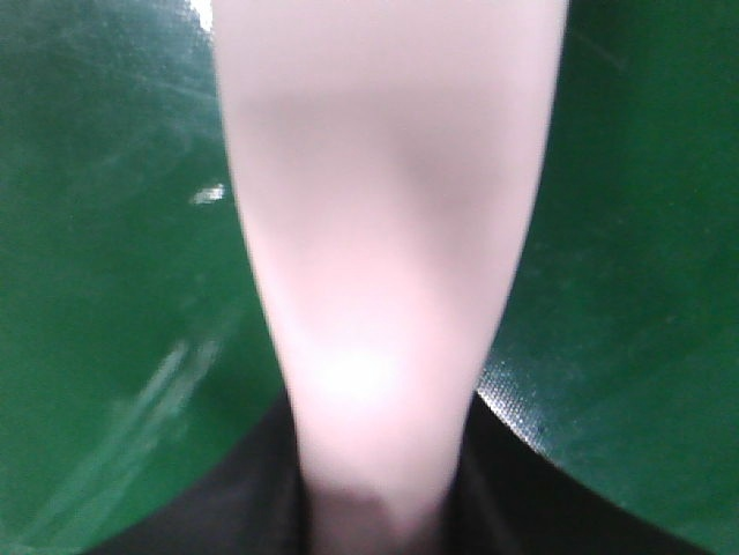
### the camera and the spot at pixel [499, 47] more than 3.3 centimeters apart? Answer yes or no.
Yes.

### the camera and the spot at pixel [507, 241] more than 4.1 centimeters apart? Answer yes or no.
Yes.

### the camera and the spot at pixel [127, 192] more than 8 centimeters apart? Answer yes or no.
Yes.

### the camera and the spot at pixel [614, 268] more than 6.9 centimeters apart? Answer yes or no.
Yes.

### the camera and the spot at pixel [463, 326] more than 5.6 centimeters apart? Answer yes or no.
Yes.

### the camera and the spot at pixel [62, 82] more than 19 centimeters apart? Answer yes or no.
No.

